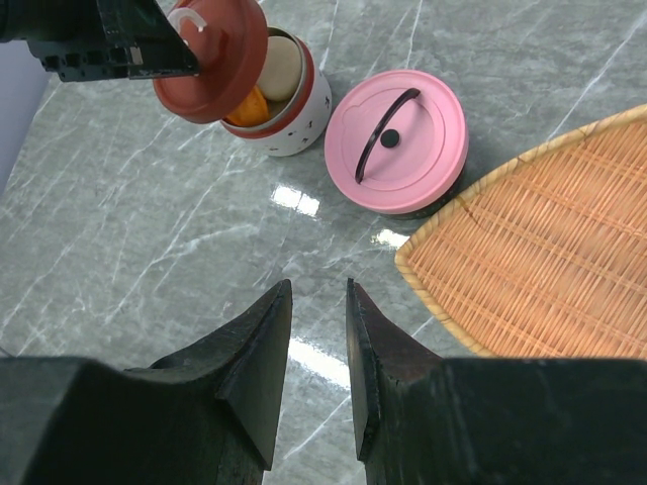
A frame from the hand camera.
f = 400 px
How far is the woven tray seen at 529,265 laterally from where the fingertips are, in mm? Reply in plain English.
That's 178mm right.

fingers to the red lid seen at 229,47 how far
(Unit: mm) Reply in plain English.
Looks like 244mm.

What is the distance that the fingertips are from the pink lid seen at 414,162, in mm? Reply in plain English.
Close to 209mm.

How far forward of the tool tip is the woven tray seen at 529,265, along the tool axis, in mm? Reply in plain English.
About 126mm along the axis.

